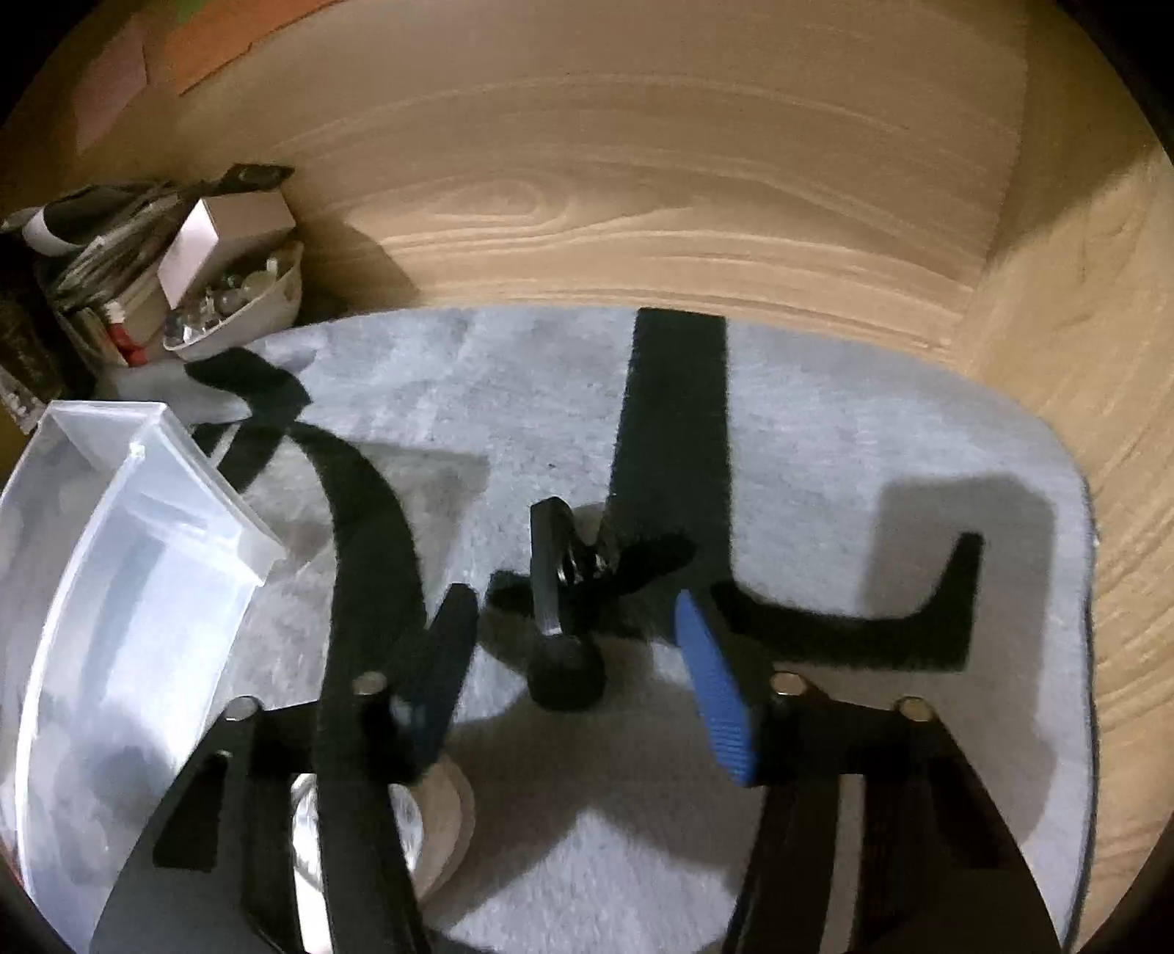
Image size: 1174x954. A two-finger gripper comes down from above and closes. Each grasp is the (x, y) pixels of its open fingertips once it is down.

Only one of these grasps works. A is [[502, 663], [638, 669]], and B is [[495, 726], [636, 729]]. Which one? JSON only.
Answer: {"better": "A", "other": "slips"}

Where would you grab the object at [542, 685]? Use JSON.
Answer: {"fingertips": [[506, 615], [647, 599]]}

